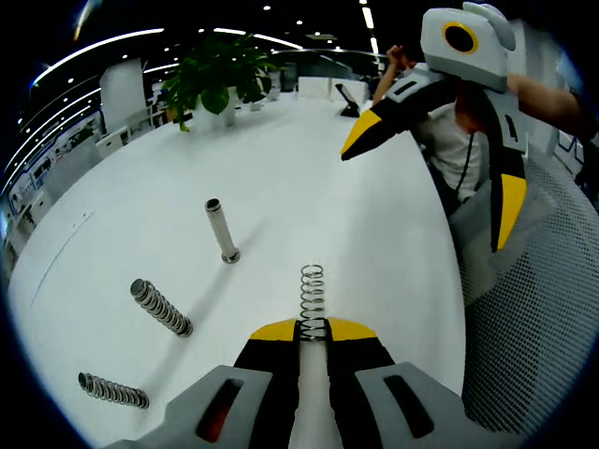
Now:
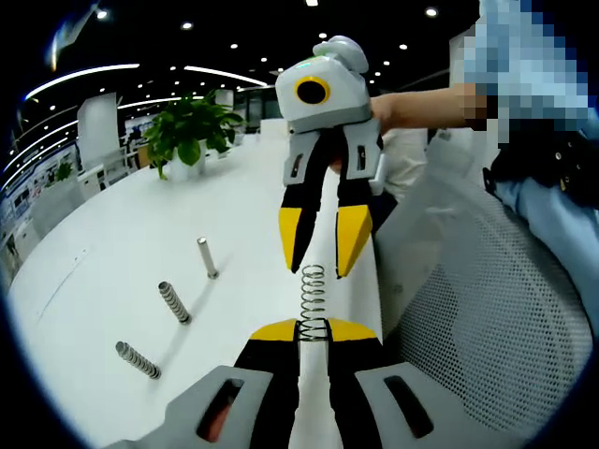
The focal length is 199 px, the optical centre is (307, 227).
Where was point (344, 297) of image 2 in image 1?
[425, 310]
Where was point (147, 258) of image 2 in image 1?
[146, 225]
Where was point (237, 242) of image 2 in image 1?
[270, 208]
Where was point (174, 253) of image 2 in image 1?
[181, 220]
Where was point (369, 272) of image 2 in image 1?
[450, 271]
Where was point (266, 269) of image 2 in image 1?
[313, 254]
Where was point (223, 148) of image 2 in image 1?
[257, 96]
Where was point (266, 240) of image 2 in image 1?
[312, 208]
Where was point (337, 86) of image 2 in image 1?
moved
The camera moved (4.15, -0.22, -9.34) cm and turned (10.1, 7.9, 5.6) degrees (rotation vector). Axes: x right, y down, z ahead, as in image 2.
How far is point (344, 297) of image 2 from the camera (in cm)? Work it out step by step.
In image 1: (425, 310)
Lens distortion: too large to triangulate
Estimated depth ≈ 22.5 cm
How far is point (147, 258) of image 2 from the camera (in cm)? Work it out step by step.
In image 1: (146, 225)
Lens distortion: too large to triangulate
Estimated depth ≈ 25.5 cm
